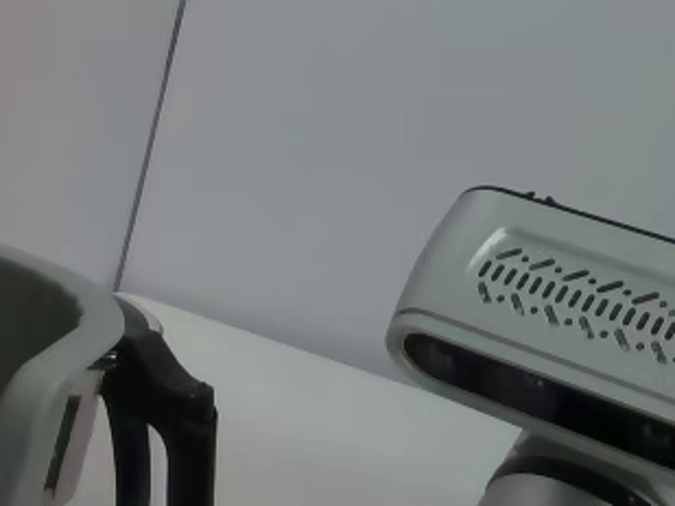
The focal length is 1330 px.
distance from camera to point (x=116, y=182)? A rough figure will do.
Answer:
94 centimeters
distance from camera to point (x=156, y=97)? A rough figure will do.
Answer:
94 centimeters
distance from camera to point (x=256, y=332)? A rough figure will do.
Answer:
96 centimeters
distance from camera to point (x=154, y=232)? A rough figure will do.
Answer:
96 centimeters
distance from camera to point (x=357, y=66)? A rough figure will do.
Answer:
90 centimeters
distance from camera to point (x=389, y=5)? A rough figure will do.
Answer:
89 centimeters
